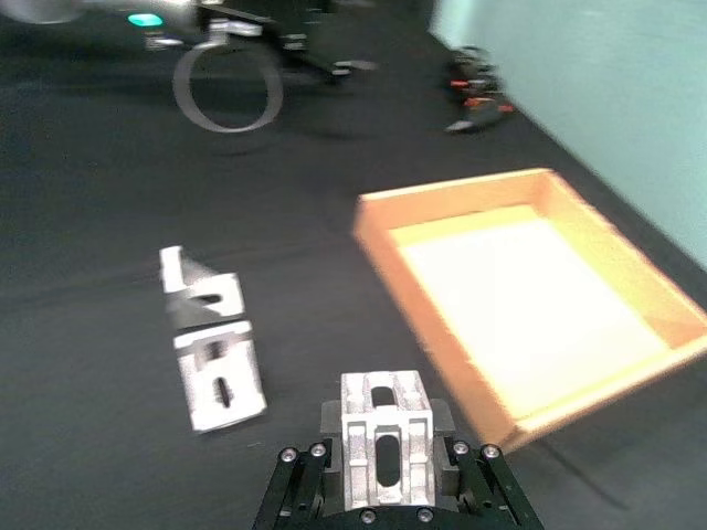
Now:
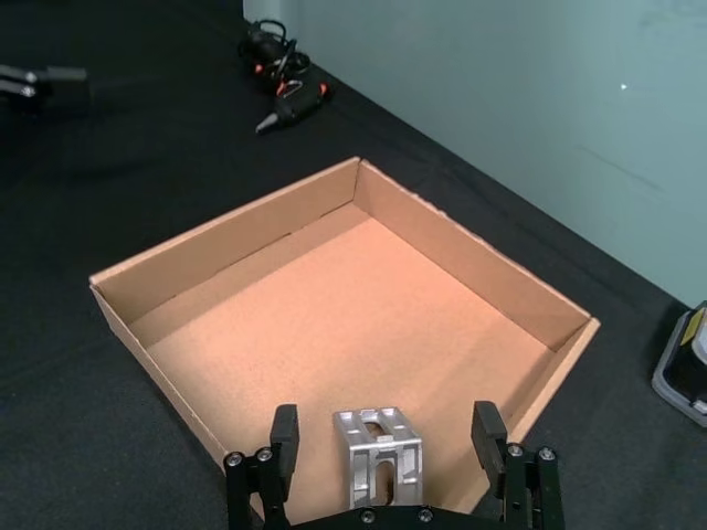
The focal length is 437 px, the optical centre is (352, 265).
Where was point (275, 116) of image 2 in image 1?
[466, 123]
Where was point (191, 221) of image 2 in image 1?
[397, 183]
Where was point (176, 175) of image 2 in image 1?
[388, 149]
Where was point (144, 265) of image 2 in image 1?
[382, 198]
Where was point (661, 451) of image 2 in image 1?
out of view
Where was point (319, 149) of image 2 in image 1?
[495, 155]
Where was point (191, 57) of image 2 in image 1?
[401, 66]
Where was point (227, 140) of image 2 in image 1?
[425, 133]
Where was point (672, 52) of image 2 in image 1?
out of view
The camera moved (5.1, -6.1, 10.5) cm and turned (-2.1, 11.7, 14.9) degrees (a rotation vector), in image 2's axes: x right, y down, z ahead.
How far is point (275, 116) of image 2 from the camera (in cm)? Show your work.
Match in image 1: (466, 123)
Lens distortion: small
Without the rotation = (466, 123) rotated by (2.1, -11.7, -14.9) degrees = (335, 96)
Shift in x = 335 - 275 = 60 px
Pixels from centre = 335 - 352 = -17 px
Depth = (focal length * move right - pixels from centre * move ahead) / shift = (437 * 5.1 - (-17) * 10.5) / 60 = (2228.7 - (-178.5)) / 60 = 2407.2 / 60 = 40.1 cm
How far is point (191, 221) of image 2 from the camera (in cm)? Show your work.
Match in image 1: (397, 183)
Lens distortion: small
Without the rotation = (397, 183) rotated by (2.1, -11.7, -14.9) degrees = (283, 169)
Shift in x = 283 - 191 = 92 px
Pixels from centre = 283 - 352 = -69 px
Depth = (focal length * move right - pixels from centre * move ahead) / shift = (437 * 5.1 - (-69) * 10.5) / 92 = (2228.7 - (-724.5)) / 92 = 2953.2 / 92 = 32.1 cm
